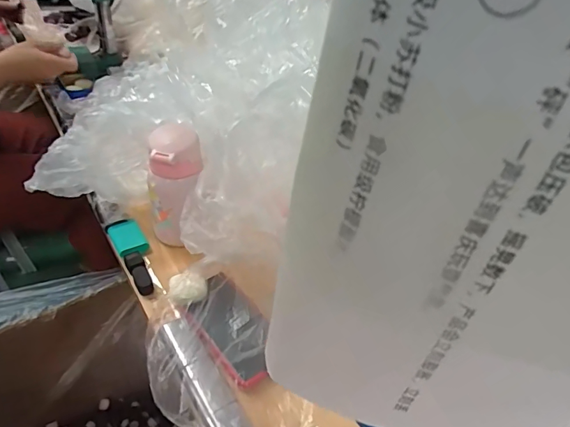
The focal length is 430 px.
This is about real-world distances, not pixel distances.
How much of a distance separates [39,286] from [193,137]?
40.6cm

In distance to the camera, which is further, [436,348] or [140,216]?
[140,216]

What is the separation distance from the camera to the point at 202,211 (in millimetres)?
517

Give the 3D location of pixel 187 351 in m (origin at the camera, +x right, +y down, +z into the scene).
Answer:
(-0.108, 0.153, 0.480)

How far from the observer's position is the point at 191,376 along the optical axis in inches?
18.10

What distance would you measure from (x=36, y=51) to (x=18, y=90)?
24.90 inches

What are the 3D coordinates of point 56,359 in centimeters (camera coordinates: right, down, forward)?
(-38.6, 24.8, 74.1)

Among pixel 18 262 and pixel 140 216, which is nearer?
pixel 140 216

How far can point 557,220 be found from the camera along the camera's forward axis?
2.40 inches

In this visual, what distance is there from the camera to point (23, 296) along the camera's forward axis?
70.8 cm

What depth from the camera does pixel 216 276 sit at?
0.567 metres

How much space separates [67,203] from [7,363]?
1.276 ft

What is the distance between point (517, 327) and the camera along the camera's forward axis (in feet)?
0.240

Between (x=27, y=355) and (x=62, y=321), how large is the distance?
0.082m

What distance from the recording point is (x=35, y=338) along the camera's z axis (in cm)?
70.6

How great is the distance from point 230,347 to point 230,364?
0.025 meters

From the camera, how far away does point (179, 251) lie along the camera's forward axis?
62.8cm

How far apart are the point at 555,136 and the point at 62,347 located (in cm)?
82.8

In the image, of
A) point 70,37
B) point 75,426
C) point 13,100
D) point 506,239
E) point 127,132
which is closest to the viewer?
point 506,239

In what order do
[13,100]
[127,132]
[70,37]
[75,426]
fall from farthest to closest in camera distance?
[13,100] → [70,37] → [75,426] → [127,132]

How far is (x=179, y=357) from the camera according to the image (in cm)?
47.1

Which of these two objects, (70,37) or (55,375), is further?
(70,37)

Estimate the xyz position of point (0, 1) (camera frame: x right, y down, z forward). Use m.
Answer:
(-0.695, -0.519, 1.075)
